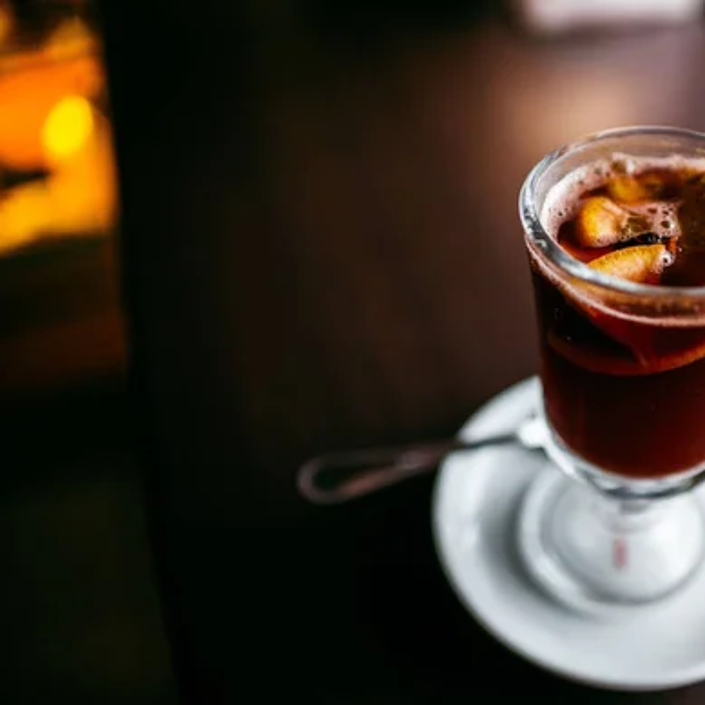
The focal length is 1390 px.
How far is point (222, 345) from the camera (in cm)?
56.9
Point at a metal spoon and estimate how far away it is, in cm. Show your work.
Pixel: (395, 463)
Edges: (298, 486), (546, 430)
Size in pixels = sqrt((546 - 298)^2 + (486 - 430)^2) = 254 px
Real size: about 9.4 cm
Distance from the camera = focal length * real size / size in pixels = 1390 * 9.4 / 254 = 51.4 cm
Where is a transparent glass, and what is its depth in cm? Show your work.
Pixel: (640, 395)
Edges: (597, 606), (684, 131)
Size in pixels = sqrt((684 - 597)^2 + (606 - 131)^2) = 483 px
Real size: about 16.1 cm
Distance from the camera = focal length * real size / size in pixels = 1390 * 16.1 / 483 = 46.3 cm
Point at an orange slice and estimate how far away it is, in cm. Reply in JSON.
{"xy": [656, 361], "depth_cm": 43.9}
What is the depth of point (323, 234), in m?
0.626
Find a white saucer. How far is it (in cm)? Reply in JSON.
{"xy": [647, 633], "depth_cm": 46.2}
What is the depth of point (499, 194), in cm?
64.8
